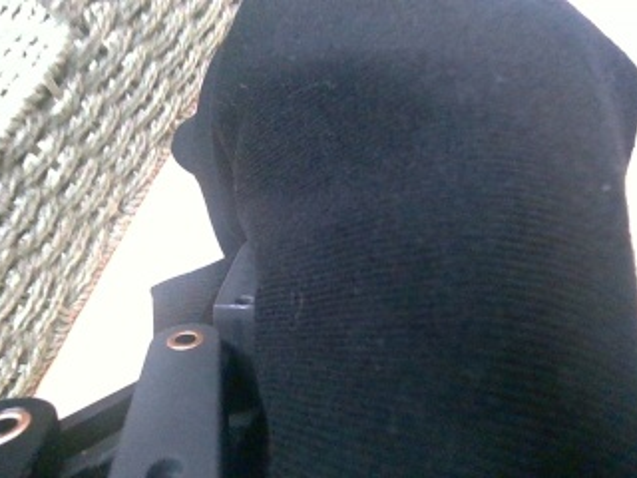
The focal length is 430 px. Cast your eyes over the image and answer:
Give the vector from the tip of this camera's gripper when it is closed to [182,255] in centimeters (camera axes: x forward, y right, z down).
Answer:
(7.5, -6.8, 0.1)

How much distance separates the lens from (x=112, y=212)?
18.2 cm

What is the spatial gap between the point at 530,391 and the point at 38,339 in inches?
6.92

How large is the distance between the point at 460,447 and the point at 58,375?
176 mm

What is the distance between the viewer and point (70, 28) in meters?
0.141

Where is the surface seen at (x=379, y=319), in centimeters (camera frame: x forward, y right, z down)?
(5.6, 0.8, 1.0)

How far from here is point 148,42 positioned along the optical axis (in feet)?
0.569

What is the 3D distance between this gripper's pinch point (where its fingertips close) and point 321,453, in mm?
60

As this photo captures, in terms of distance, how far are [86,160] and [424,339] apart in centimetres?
15.5

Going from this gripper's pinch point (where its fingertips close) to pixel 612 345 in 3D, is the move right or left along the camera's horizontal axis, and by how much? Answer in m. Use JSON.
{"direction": "right", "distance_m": 0.025}

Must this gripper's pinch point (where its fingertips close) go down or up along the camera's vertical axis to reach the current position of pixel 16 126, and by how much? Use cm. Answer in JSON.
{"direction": "up", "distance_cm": 4.2}

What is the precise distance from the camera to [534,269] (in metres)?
0.050

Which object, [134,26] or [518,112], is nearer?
[518,112]

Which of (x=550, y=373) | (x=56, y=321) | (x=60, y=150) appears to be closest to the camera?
(x=550, y=373)

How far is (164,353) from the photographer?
0.076m

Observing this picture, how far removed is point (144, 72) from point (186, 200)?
55mm

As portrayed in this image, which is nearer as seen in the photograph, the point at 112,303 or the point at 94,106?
the point at 94,106

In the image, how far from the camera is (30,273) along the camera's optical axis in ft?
0.502

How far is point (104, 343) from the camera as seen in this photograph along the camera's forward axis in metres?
0.177

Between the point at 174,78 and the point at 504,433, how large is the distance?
19.2 cm

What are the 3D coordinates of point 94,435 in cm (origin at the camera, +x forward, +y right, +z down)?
(6.8, -3.5, 3.1)

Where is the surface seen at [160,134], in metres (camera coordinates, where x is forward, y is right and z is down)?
(0.195, -0.071, -0.047)

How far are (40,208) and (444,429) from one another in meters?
0.154

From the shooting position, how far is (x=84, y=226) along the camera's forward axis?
0.561ft

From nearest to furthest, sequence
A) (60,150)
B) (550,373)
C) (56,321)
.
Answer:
(550,373) < (60,150) < (56,321)

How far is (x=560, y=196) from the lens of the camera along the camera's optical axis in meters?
0.052

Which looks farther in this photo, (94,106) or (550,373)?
(94,106)
